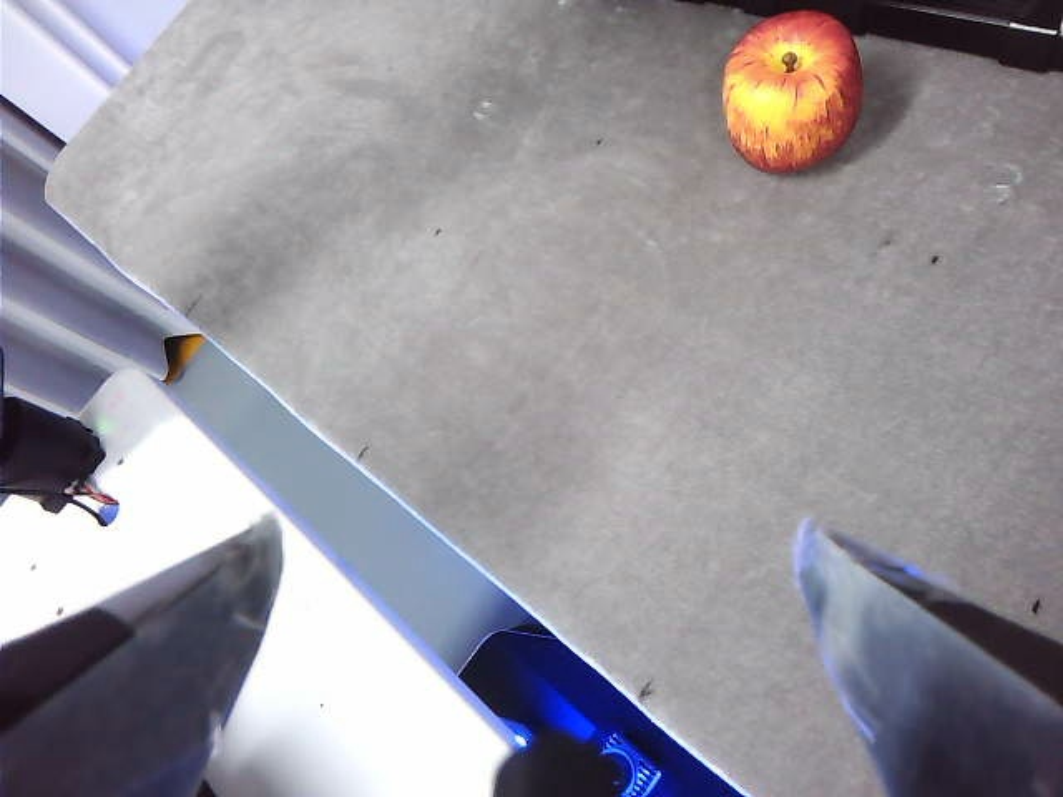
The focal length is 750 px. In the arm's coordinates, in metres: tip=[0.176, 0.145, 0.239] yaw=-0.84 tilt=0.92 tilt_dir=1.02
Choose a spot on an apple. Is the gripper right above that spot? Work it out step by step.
Apple: pixel (791, 73)
Going straight down, the gripper lands at: (720, 697)
Error right in the picture ~ 0.072 m
Error up in the picture ~ 0.270 m
Picture right, in the arm's axes = (cos(yaw), sin(yaw)) = (cos(-0.84), sin(-0.84)) = (0.667, -0.745)
Picture up, in the arm's axes = (-sin(yaw), cos(yaw)) = (0.745, 0.667)
Move = error right * picture right + error up * picture up = 0.072 * (0.667, -0.745) + 0.270 * (0.745, 0.667) = (0.249, 0.126) m
New position = tip + move = (0.176, 0.145) + (0.249, 0.126) = (0.425, 0.271) m
Length of the move = sqrt(0.249**2 + 0.126**2) = 0.279 m
Lined up (within 0.02 m)? 0.279 >= 0.02, so no
